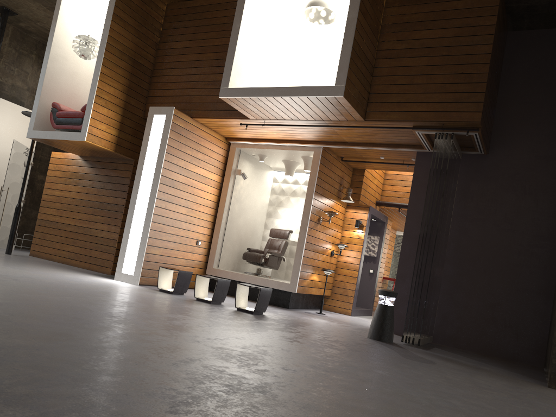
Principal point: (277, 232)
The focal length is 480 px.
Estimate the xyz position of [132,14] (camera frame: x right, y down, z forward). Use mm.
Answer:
(-2624, -3926, 8655)

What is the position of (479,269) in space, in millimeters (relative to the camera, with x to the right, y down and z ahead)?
(3087, 558, 7359)

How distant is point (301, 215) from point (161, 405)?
8.49m

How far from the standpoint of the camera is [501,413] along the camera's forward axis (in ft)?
11.2

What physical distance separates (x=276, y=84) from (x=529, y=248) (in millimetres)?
4831

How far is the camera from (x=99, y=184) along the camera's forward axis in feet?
31.1

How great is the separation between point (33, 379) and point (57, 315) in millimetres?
1887

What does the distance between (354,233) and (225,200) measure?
9.09 feet

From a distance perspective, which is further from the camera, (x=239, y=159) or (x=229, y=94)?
(x=239, y=159)

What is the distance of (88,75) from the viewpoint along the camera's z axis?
9715 mm

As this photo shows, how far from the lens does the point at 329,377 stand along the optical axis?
3.55 m

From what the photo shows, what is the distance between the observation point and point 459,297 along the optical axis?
7432 millimetres

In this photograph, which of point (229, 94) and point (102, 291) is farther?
point (229, 94)

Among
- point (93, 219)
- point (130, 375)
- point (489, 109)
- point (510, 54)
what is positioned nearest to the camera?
point (130, 375)

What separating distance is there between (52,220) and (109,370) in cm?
827

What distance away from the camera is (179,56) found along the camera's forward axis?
899 centimetres

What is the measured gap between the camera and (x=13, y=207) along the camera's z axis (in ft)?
34.5

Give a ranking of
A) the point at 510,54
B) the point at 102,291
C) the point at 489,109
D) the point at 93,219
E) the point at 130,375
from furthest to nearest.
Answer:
the point at 93,219 > the point at 510,54 > the point at 489,109 > the point at 102,291 > the point at 130,375

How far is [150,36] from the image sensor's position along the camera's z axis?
9.09 metres

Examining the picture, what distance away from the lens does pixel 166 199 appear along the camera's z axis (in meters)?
8.35

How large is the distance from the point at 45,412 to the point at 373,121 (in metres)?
6.09

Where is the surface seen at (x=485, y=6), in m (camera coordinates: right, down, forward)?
(2.81, -3.06, 6.50)

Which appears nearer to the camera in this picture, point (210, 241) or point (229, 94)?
point (229, 94)
